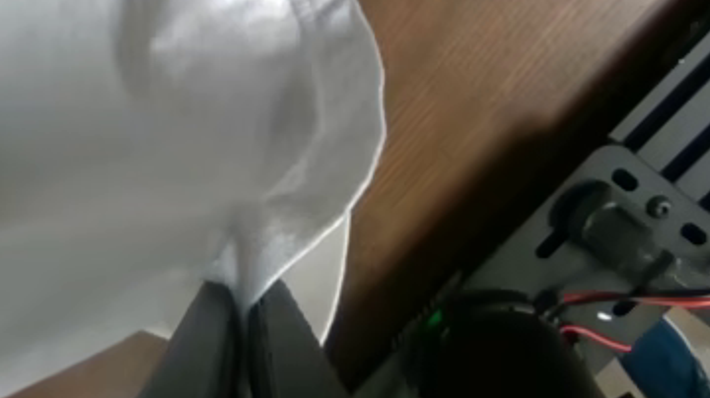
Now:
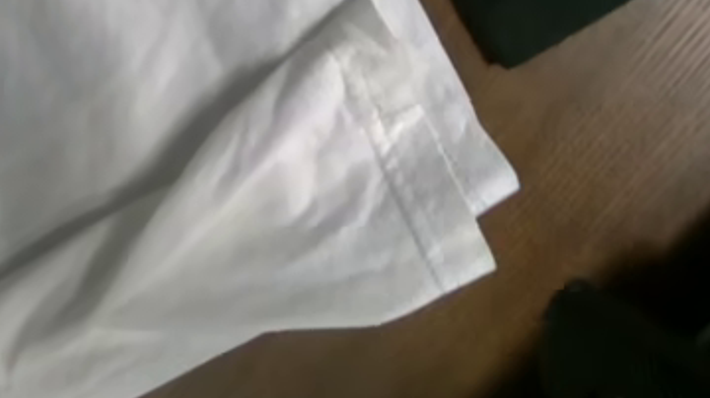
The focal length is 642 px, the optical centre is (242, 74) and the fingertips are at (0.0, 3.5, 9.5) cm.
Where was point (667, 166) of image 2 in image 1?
[552, 48]
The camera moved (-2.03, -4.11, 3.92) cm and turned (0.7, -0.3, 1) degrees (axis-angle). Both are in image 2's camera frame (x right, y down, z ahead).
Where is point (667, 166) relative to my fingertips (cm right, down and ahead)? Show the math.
Match in image 1: (552, 48)
Lens distortion: small
Corrected for the turn = (552, 48) rotated by (-0.7, 0.3, -1) degrees = (556, 50)
Shift in y = 50 - 166 = -116 px
Pixels from centre = 50 - 74 = -24 px
Depth = (focal length * move down - pixels from centre * move ahead) / shift = (642 * (-4.11) - (-24) * 3.92) / (-116) = (-2638.62 - (-94.08)) / (-116) = -2544.54 / (-116) = 21.9 cm
Right of the camera = (x - centre x) * depth / focal length = (667 - 242) * 21.9 / 642 = 14.5 cm
Down from the camera = (y - centre y) * depth / focal length = (166 - 74) * 21.9 / 642 = 3.1 cm
From the fingertips = (right, down, depth) - fingertips = (14.5, 3.1, 21.9) - (0.0, 3.5, 9.5) = (14.5, -0.4, 12.4) cm
Between the fingers? no
